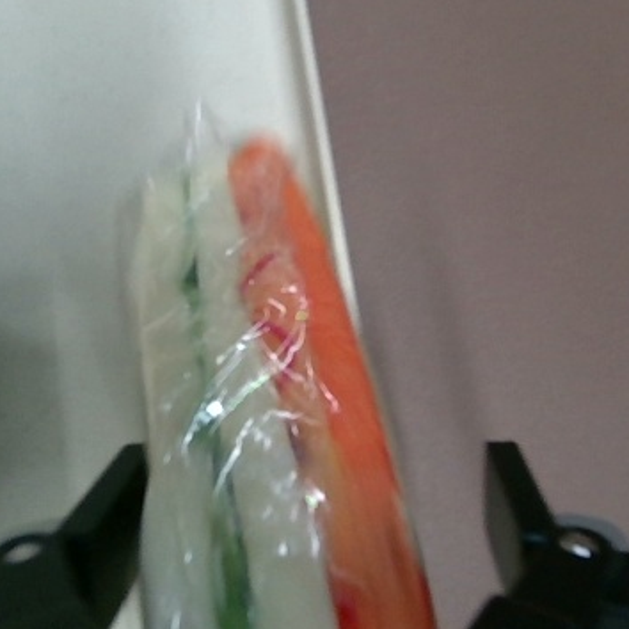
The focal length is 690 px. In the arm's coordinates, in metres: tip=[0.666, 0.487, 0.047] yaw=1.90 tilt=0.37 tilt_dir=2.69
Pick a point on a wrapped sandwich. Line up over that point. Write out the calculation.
Wrapped sandwich: at (276, 420)
Where the gripper would land: (327, 460)
Offset right in the image ≈ -0.012 m
Offset up in the image ≈ 0.011 m
Image right, in the arm's axes = (cos(yaw), sin(yaw)) = (cos(1.90), sin(1.90)) = (-0.323, 0.946)
Image up, in the arm's axes = (-sin(yaw), cos(yaw)) = (-0.946, -0.323)
Move = offset right * image right + offset up * image up = -0.012 * (-0.323, 0.946) + 0.011 * (-0.946, -0.323) = (-0.007, -0.015) m
Target = tip + move = (0.666, 0.487) + (-0.007, -0.015) = (0.659, 0.472) m
Length of the move = sqrt((-0.007)^2 + (-0.015)^2) = 0.017 m
Lined up to begin with (within 0.02 m)? 0.017 < 0.02, so yes
